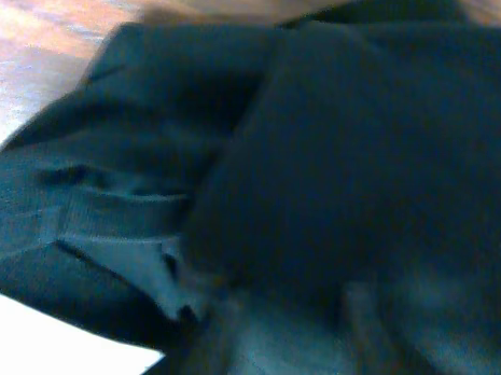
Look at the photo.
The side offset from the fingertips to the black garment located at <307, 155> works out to 0.3 centimeters to the right.
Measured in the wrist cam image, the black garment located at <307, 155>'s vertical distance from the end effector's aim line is 3.2 centimeters up.
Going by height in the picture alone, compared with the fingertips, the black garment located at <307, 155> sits higher.
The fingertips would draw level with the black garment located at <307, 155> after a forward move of 3.1 centimeters.
